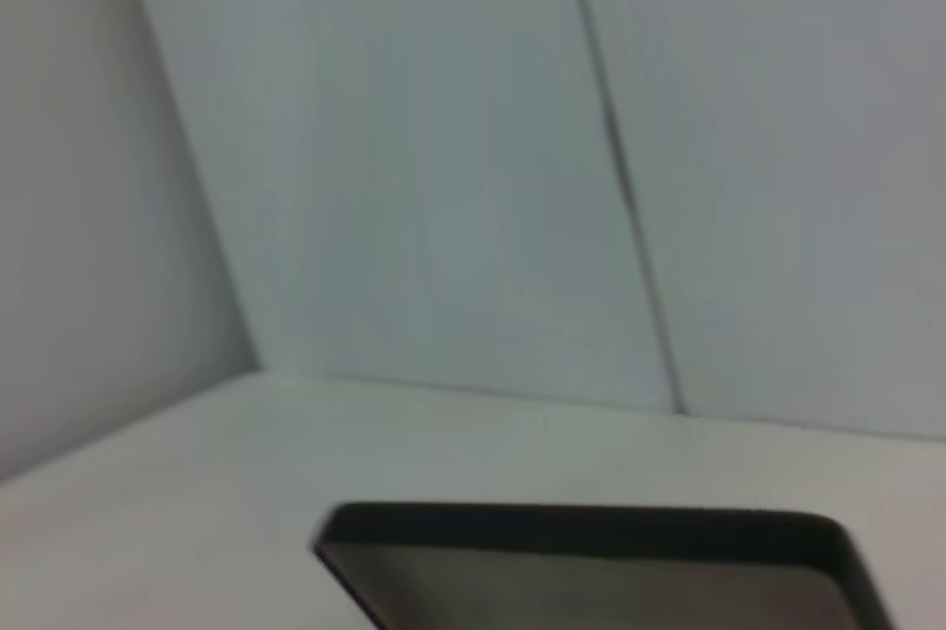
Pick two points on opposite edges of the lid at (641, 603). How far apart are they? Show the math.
Actual size ≈ 16.3 cm
Opposite edges: (342, 586), (888, 618)
Size in the image = √((888 − 342)² + (618 − 586)²) = 547 px
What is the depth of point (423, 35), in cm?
63.8
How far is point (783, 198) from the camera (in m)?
0.510
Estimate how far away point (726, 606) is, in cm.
31.3
